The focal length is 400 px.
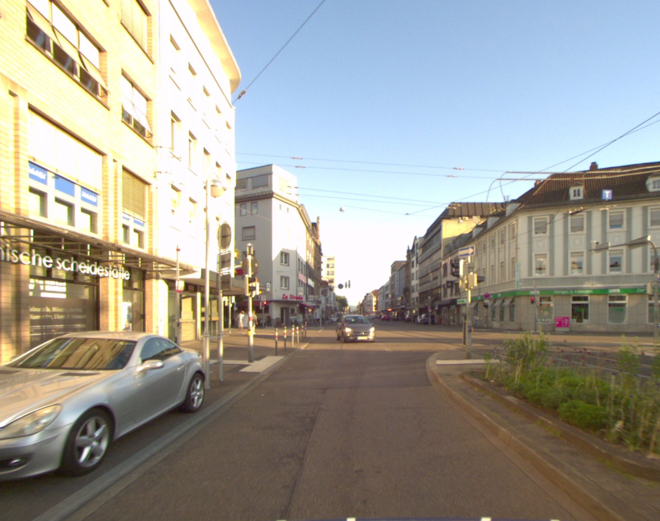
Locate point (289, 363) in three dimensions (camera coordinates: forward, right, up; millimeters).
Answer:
(12994, -1327, -3474)

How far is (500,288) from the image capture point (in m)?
41.6

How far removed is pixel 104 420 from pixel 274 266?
4570 centimetres

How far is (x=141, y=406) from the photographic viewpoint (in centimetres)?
469

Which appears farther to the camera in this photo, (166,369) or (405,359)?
(405,359)

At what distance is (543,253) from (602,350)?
884 inches

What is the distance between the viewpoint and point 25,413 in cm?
365

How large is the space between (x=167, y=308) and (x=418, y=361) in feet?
33.8

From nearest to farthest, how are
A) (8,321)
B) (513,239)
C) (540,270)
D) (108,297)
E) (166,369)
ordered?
(166,369) → (8,321) → (108,297) → (540,270) → (513,239)

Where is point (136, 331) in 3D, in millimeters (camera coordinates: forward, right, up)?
(14880, -7089, -2675)

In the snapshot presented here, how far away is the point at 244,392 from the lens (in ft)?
27.4

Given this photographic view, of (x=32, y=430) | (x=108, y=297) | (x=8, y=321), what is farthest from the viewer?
(x=108, y=297)

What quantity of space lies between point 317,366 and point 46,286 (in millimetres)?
8268

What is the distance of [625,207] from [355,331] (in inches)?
1107

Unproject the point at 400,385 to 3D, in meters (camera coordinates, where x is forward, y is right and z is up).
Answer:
(8.61, 1.61, -2.83)

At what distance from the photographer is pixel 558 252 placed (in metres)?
35.2

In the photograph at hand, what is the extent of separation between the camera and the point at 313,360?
13882 millimetres

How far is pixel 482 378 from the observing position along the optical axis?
27.6ft

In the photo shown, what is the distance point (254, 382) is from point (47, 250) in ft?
18.6

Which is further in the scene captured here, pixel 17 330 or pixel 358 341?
pixel 358 341

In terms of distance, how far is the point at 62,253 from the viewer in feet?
35.1

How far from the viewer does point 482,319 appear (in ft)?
153

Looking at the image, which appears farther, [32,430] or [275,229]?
[275,229]
